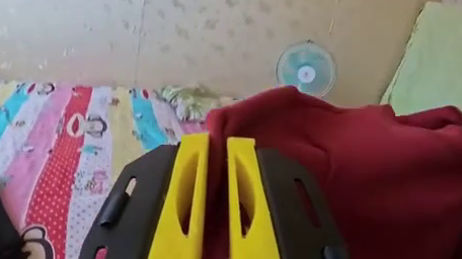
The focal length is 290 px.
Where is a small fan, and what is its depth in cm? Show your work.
Location: (306, 67)
Endpoints: (280, 57), (335, 76)
Size in pixels = sqrt((335 - 280)^2 + (76 - 57)^2) = 58 px
True size ≈ 36.4 cm
Depth = focal length * true size / size in pixels = 290 * 36.4 / 58 = 182.0 cm
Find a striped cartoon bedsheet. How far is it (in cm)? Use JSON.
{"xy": [53, 154], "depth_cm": 94.0}
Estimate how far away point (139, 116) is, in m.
1.40
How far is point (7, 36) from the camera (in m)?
1.44
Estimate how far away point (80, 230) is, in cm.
65.3
